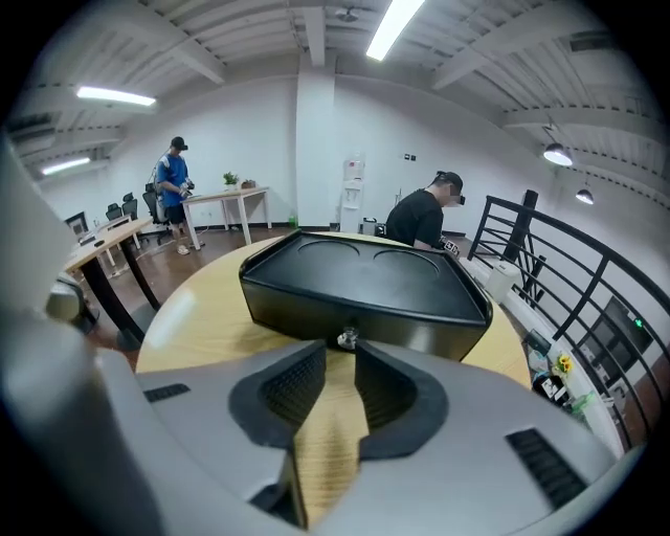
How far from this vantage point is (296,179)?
7.286 ft

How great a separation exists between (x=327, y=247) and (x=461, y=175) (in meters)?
3.535

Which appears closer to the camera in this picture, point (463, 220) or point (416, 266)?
point (416, 266)

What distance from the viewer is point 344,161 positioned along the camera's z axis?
2232mm

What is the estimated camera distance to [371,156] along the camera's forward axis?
219.5 cm

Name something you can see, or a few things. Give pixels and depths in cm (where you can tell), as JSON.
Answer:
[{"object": "black box", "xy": [360, 277], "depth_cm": 12.6}, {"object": "black railing", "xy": [565, 282]}, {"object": "small metal knob", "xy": [344, 338]}]

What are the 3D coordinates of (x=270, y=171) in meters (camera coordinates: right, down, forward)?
(-1.069, -1.558, 2.269)

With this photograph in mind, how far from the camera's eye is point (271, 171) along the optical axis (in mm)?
2270

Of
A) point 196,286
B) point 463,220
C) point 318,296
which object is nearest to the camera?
point 318,296

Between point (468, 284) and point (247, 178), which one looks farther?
point (247, 178)

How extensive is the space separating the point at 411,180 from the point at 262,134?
2.580 metres

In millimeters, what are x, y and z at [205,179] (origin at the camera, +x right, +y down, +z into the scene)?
(-2358, -1568, 2179)

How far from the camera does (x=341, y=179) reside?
2375 millimetres

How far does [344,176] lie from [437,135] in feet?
5.870

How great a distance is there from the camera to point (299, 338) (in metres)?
0.159

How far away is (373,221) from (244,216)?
1803mm

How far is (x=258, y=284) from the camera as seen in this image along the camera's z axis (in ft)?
0.444

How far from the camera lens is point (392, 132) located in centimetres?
198.7
